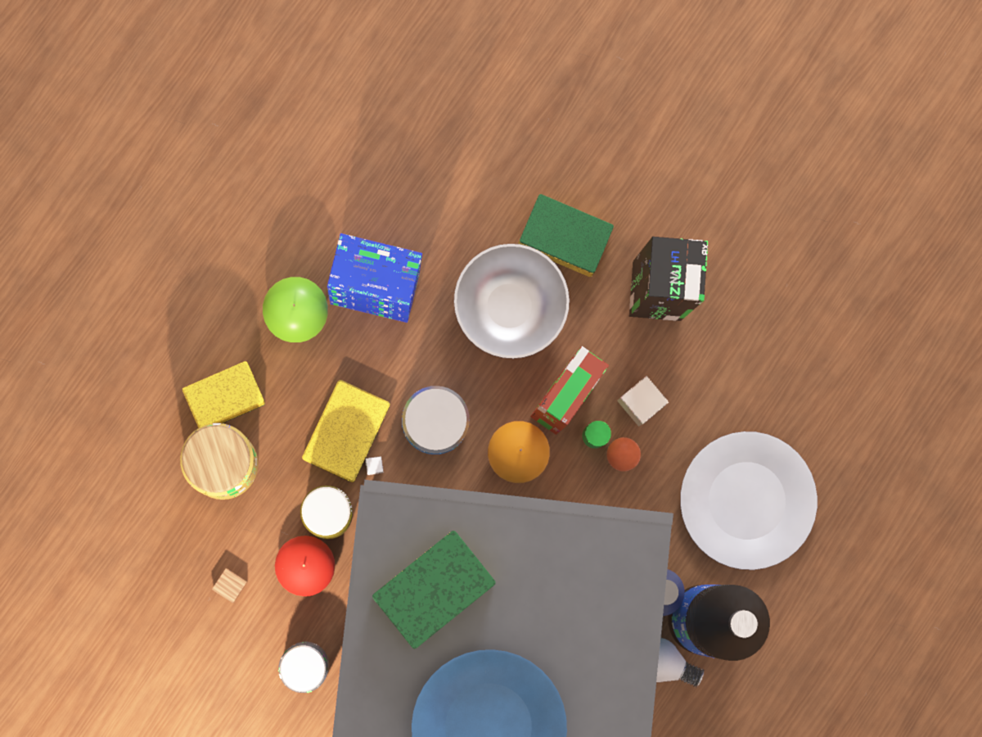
Estimate how far from the lens the sponge at (x=223, y=395) is. (Unit: metres) Digits only.
2.67
Tell me the distance between the camera and the spot at (x=642, y=471). (Unit: metres) Digits only.
2.73
dist the sponge at (x=223, y=395) to the cylinder at (x=596, y=434)? (Unit: metres) Digits only.
0.47
How far back from the lens is the cylinder at (x=596, y=434)? (Unit: metres) Digits only.
2.69
Give me the depth of the spot at (x=503, y=463). (Unit: metres) Digits only.
2.66
I need the actual distance from the bottle at (x=720, y=621) to the spot at (x=574, y=695), not the on-screen one. (Unit: metres) Digits only.
0.32
Tell me the distance between the camera and the jar at (x=326, y=512). (Unit: metres) Digits only.
2.59
Which is the more faraway one, the spot at (x=574, y=695) or the spot at (x=749, y=663)?
spot at (x=749, y=663)
